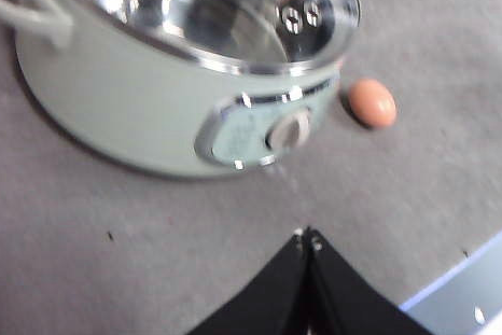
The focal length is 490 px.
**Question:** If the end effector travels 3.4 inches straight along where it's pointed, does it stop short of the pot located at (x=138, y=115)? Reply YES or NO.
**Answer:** YES

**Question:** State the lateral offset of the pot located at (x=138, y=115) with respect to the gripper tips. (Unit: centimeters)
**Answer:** Probably 10.6 centimeters left.

